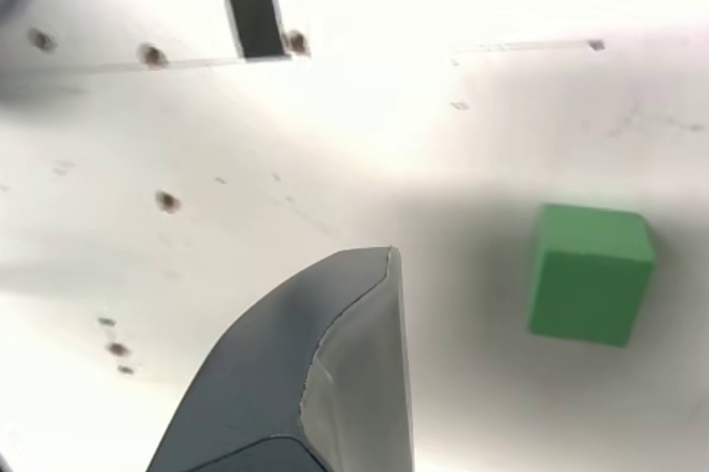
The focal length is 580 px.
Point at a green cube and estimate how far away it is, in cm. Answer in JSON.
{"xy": [589, 271], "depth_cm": 20.8}
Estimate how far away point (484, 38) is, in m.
0.207
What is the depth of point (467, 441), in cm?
32.9
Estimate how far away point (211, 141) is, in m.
0.253
